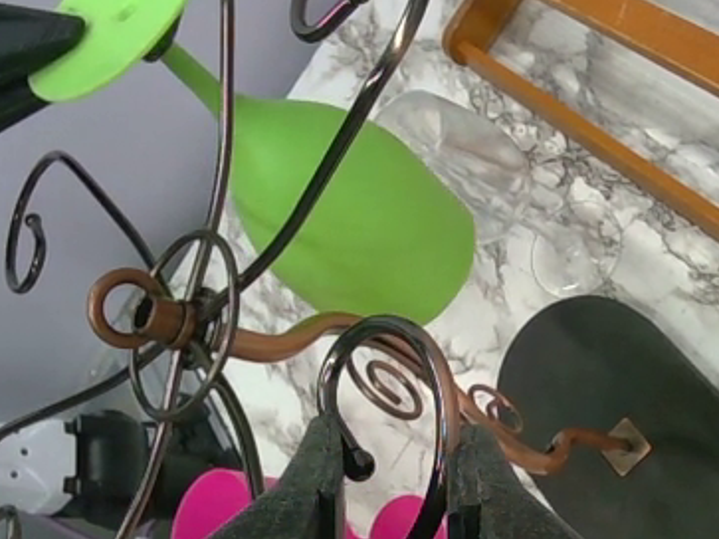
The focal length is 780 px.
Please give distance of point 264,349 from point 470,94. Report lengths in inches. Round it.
roughly 18 inches

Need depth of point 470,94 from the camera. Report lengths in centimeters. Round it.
roughly 64 centimeters

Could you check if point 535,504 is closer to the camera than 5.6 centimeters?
nope

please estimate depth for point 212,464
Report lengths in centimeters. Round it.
roughly 71 centimeters

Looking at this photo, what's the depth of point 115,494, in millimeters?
roughly 629 millimeters

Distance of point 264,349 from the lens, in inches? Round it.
roughly 9 inches

